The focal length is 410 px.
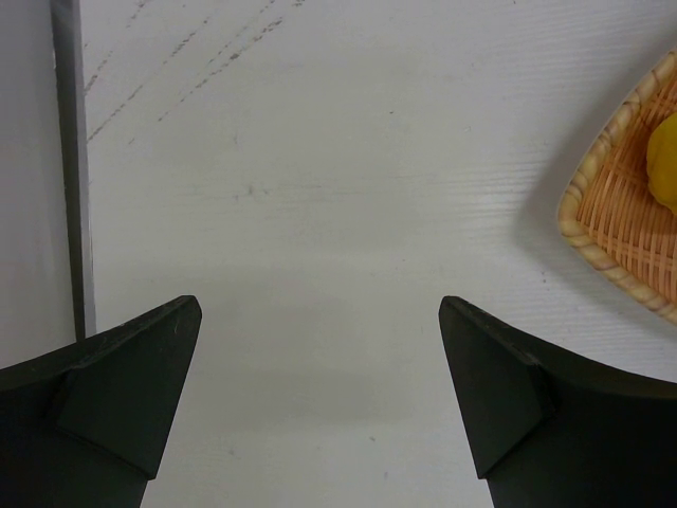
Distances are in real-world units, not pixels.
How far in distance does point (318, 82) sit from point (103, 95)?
15.6 centimetres

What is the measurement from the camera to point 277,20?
0.264 meters

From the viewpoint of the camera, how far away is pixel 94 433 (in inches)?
3.46

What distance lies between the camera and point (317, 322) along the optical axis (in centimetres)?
26.5

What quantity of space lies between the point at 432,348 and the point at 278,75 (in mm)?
198

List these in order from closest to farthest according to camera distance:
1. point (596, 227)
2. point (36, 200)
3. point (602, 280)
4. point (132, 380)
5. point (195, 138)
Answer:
point (132, 380), point (596, 227), point (602, 280), point (195, 138), point (36, 200)

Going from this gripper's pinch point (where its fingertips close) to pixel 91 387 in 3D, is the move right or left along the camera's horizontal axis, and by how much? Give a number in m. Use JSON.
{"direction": "left", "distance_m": 0.046}

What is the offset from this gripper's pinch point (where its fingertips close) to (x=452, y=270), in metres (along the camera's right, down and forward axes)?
(0.078, -0.010, 0.100)

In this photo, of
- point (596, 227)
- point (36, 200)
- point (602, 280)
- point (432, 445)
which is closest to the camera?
point (596, 227)

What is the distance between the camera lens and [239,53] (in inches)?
10.59

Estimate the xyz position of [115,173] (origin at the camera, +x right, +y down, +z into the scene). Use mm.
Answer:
(-151, -61, 288)

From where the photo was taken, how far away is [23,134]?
316 mm

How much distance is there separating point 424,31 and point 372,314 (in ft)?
0.577

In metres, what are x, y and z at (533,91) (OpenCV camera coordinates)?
(0.118, -0.098, 0.237)

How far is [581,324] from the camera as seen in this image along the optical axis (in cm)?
23.8

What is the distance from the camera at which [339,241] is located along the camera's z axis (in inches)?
10.28

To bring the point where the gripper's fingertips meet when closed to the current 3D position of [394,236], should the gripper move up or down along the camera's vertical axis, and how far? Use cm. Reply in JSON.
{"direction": "up", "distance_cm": 3.1}

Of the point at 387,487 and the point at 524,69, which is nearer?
the point at 524,69

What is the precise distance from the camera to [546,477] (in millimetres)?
77

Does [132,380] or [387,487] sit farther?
[387,487]

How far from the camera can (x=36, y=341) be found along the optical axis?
324 mm

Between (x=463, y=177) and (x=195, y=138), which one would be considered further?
(x=195, y=138)

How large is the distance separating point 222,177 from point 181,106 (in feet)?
0.188

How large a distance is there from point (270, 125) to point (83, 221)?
16.4 cm

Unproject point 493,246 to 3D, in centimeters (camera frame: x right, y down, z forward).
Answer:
(9.7, -0.8, 24.5)

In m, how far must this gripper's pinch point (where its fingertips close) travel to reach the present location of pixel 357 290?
0.113

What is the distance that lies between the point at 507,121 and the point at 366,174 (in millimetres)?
88
